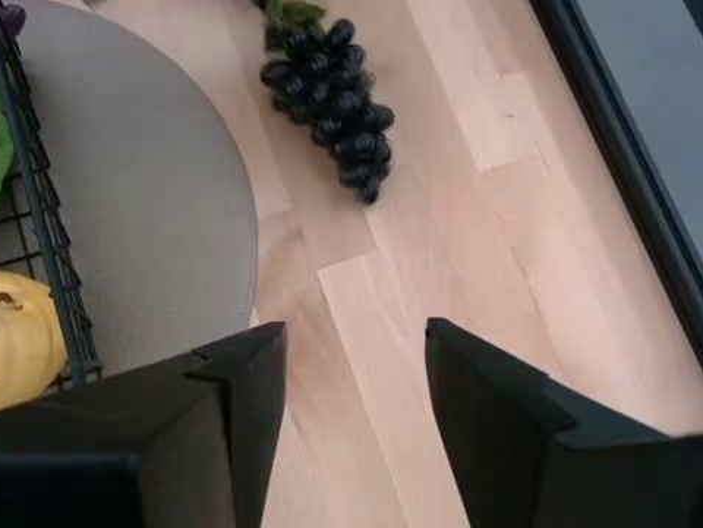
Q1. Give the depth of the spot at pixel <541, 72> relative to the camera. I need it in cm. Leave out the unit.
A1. 39.8

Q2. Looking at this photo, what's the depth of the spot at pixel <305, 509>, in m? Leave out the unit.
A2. 0.306

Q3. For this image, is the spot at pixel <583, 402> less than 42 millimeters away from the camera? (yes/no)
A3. No

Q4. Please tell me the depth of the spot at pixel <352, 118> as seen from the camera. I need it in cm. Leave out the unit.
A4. 31.3

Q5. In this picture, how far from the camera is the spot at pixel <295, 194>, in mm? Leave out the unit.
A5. 342

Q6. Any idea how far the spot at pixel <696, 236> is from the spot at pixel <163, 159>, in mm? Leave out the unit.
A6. 413

